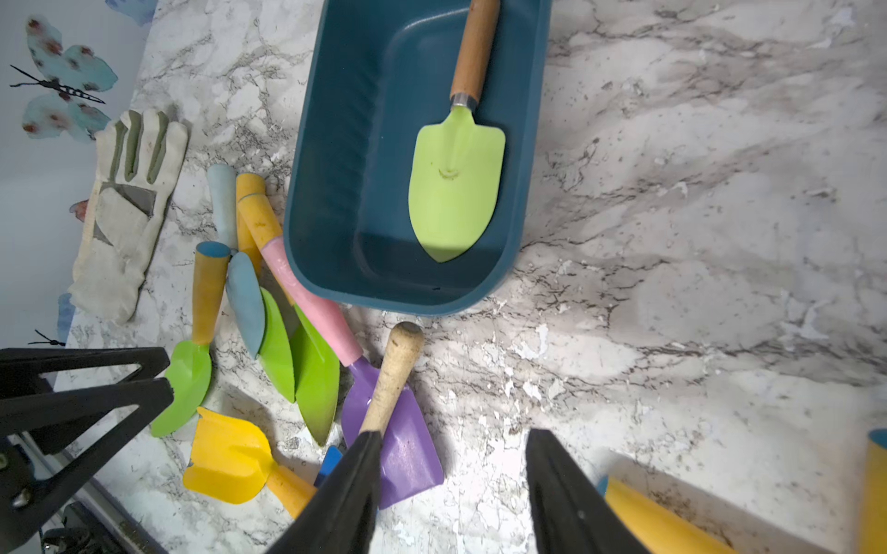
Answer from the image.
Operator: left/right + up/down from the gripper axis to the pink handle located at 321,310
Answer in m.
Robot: left: 0.089, then down: 0.031
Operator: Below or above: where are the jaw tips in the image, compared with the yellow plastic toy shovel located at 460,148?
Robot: below
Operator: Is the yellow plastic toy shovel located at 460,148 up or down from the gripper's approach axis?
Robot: up
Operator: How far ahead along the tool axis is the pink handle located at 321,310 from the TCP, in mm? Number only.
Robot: 123
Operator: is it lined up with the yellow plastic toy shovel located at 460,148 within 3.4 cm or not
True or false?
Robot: false
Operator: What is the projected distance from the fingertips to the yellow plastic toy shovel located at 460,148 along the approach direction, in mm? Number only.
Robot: 178
